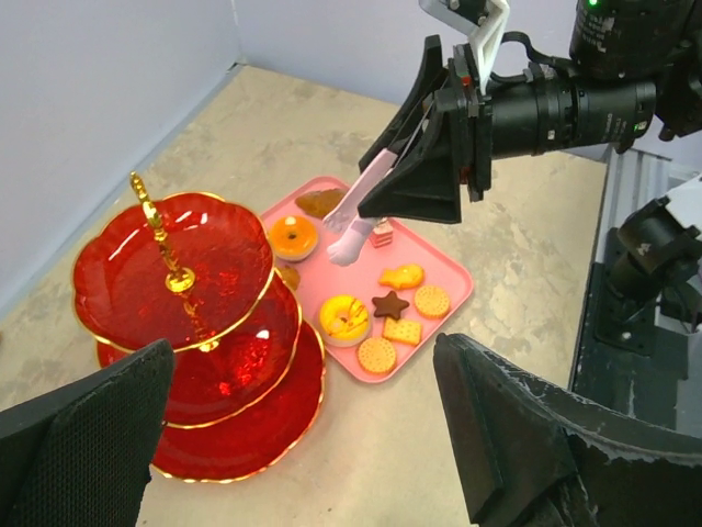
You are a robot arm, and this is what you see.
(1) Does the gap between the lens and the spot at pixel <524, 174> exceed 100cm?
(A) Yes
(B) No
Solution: (B) No
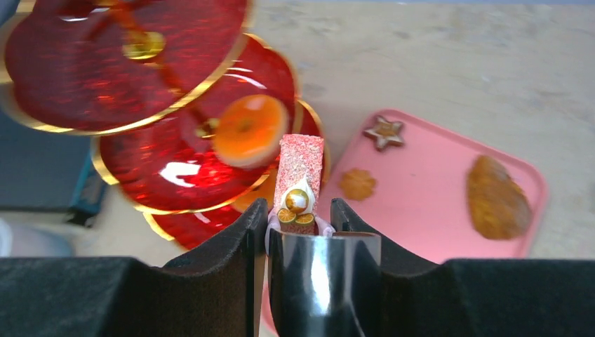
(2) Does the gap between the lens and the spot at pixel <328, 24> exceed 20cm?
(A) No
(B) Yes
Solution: (B) Yes
